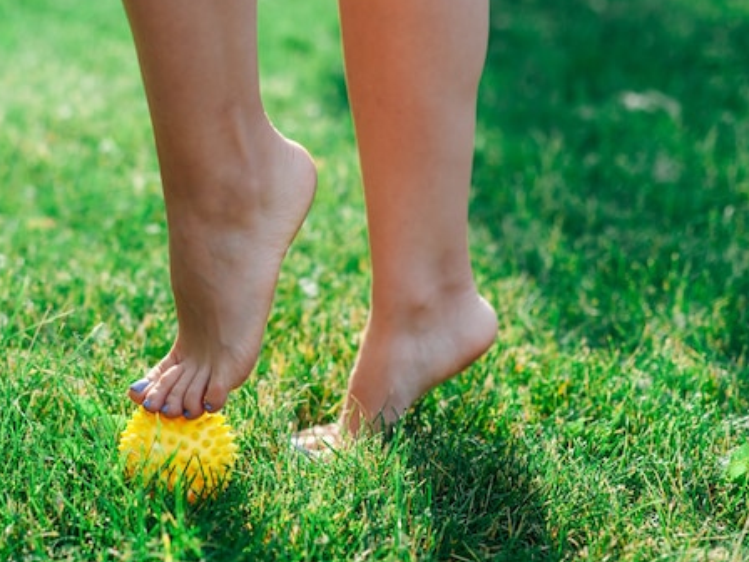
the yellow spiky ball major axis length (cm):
8
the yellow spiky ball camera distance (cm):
114
